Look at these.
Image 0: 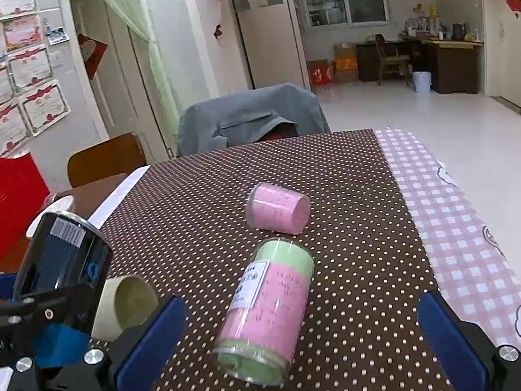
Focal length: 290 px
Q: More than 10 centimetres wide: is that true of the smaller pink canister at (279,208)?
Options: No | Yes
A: No
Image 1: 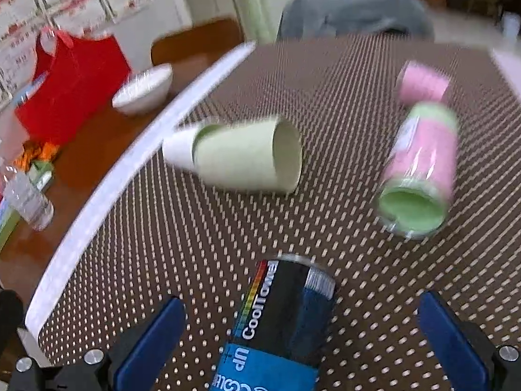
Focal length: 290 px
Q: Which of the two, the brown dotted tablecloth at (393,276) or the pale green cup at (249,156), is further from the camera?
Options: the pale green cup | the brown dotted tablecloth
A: the pale green cup
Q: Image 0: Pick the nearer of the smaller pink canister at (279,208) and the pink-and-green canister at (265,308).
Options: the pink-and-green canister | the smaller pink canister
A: the pink-and-green canister
